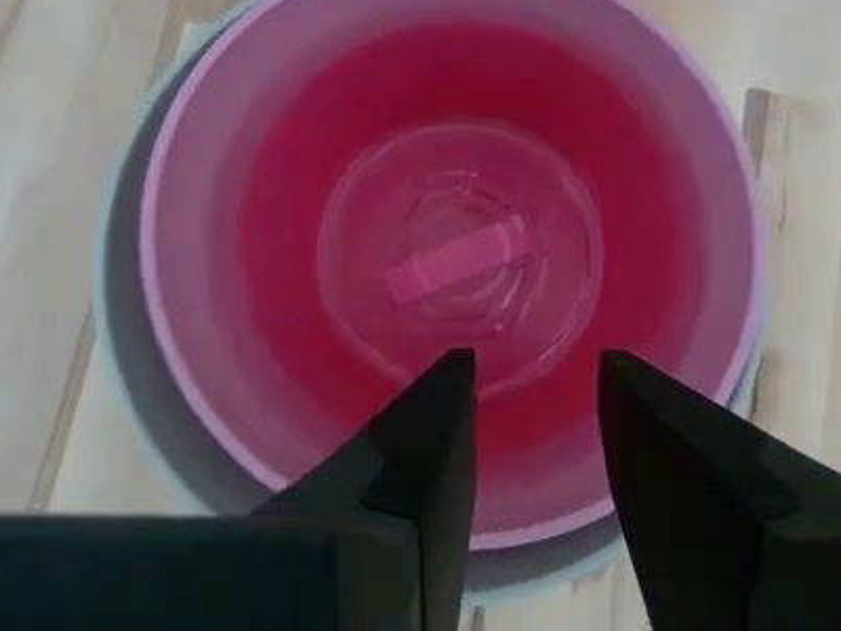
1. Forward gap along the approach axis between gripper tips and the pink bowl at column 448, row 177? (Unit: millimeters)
129
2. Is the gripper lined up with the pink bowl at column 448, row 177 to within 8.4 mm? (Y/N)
N
